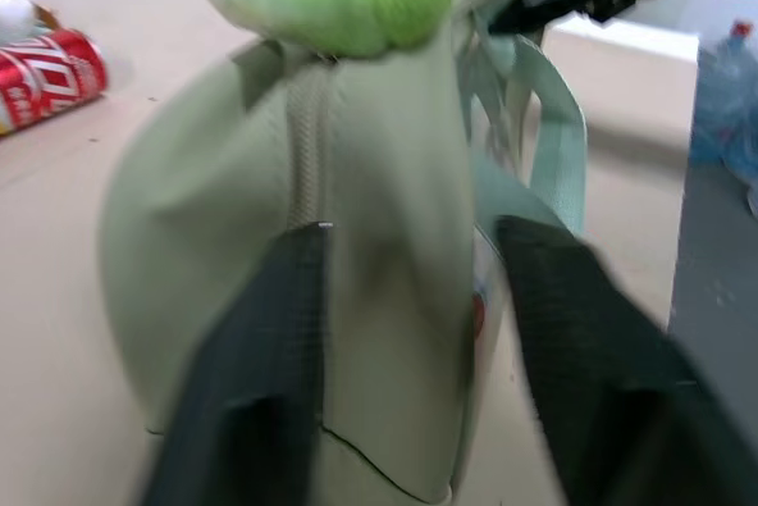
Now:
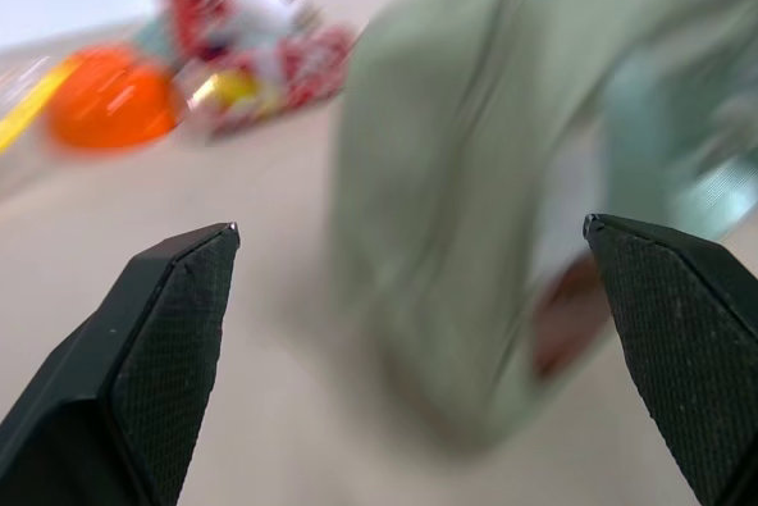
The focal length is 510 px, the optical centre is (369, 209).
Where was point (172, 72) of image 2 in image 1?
out of view
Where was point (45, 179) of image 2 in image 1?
out of view
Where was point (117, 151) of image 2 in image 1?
out of view
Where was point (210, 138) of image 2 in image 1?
out of view
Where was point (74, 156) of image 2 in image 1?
out of view
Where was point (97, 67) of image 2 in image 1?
out of view
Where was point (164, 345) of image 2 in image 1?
on the gripper
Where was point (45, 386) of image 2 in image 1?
on the gripper
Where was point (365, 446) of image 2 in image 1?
out of view
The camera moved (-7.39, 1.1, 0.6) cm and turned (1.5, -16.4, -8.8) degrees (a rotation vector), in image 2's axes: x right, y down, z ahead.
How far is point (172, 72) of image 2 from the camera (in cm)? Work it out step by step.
Match in image 1: out of view, so can't triangulate
Depth by eye ≈ 39.6 cm
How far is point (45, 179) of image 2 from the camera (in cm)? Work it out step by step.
Match in image 1: out of view, so can't triangulate
Depth by eye ≈ 33.5 cm
